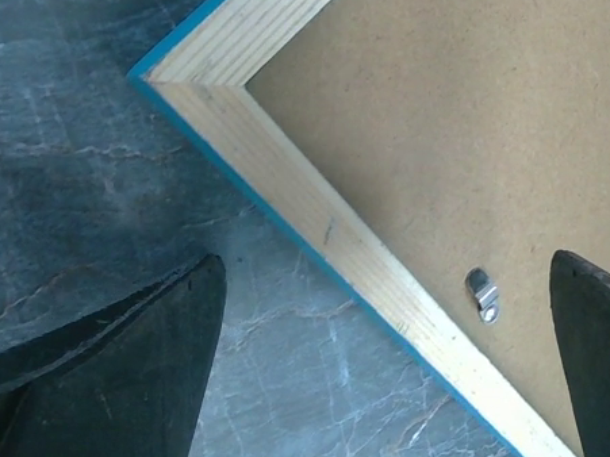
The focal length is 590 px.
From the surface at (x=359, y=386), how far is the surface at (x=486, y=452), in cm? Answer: 7.3 centimetres
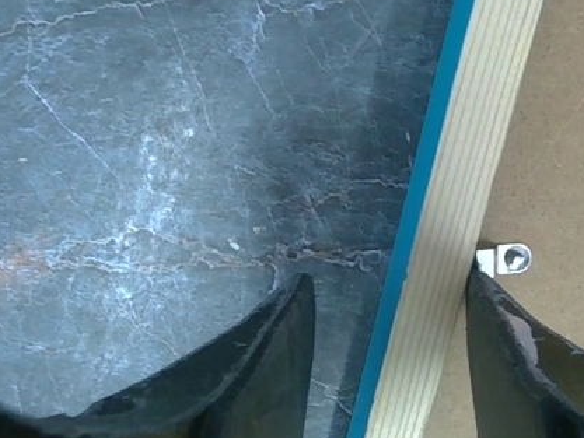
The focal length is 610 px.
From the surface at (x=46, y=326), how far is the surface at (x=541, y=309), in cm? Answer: 12.5 centimetres
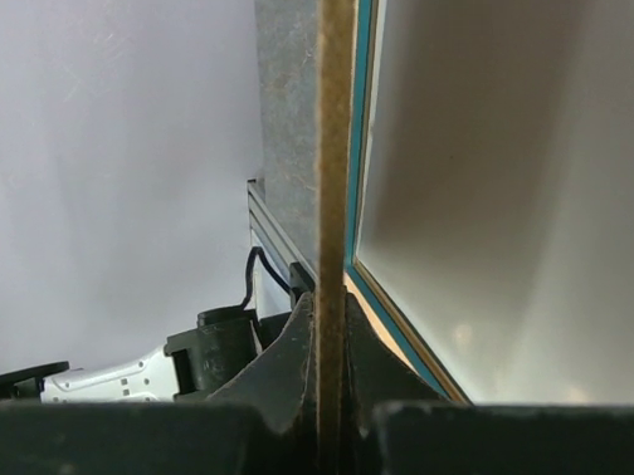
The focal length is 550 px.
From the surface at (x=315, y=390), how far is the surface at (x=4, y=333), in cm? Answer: 81.5 centimetres
